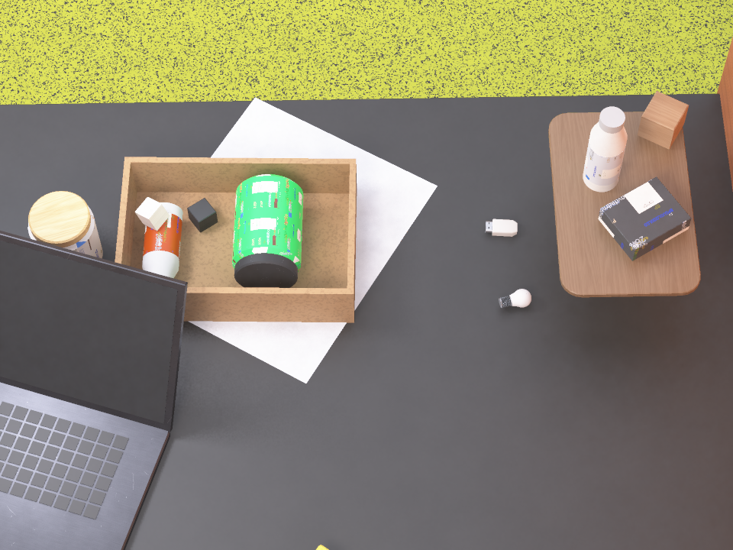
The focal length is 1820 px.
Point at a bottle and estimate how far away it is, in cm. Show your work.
Position in the image: (164, 244)
Endpoints: (144, 238), (180, 241)
Apparent size = sqrt((180 - 144)**2 + (241 - 238)**2) = 36 px
Physical size ~ 4.7 cm
Distance from the camera = focal length * physical size / apparent size = 1820 * 4.7 / 36 = 237.6 cm
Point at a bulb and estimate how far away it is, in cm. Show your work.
Position in the image: (516, 299)
Endpoints: (498, 298), (531, 298)
Apparent size = 531 - 498 = 33 px
Physical size ~ 4.1 cm
Distance from the camera = focal length * physical size / apparent size = 1820 * 4.1 / 33 = 226.1 cm
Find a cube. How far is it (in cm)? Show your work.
Position in the image: (152, 213)
Endpoints: (141, 204), (163, 223)
Apparent size = sqrt((163 - 141)**2 + (223 - 204)**2) = 29 px
Physical size ~ 3.7 cm
Distance from the camera = focal length * physical size / apparent size = 1820 * 3.7 / 29 = 232.2 cm
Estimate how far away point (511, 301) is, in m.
2.311
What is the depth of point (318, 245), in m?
2.370
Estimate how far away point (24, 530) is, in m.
2.169
